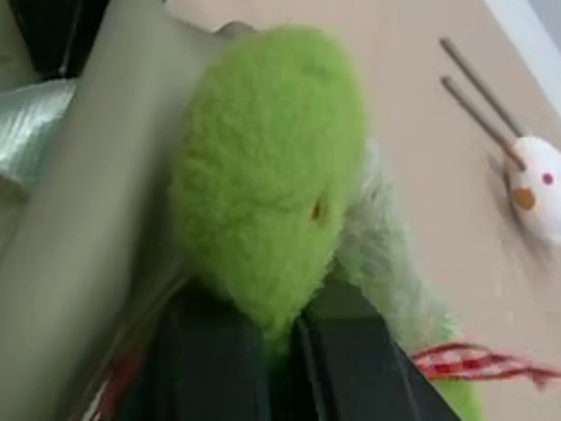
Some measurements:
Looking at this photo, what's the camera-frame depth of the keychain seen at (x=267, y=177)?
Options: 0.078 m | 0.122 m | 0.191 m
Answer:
0.078 m
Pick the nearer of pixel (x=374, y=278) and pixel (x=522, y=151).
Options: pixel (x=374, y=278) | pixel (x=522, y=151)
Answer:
pixel (x=374, y=278)
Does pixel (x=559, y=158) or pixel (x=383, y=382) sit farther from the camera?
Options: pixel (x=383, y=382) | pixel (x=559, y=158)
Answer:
pixel (x=559, y=158)
